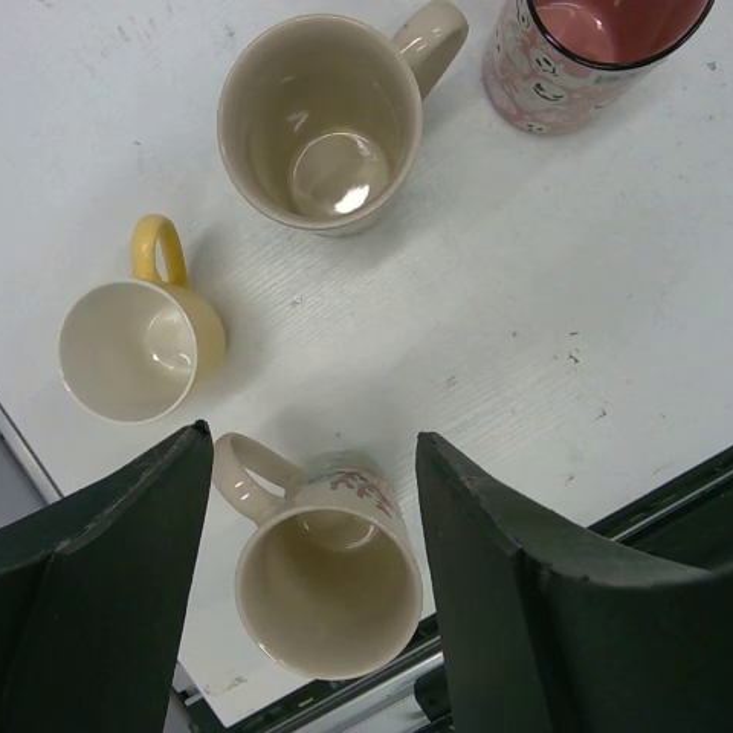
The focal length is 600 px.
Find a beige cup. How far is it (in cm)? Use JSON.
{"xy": [327, 579], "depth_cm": 37.0}
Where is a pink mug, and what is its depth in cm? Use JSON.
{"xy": [562, 57], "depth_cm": 27.4}
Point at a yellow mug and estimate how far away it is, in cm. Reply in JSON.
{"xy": [141, 339], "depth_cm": 39.4}
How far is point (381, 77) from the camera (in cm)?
27.9
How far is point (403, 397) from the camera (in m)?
0.415
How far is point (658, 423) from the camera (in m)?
0.402
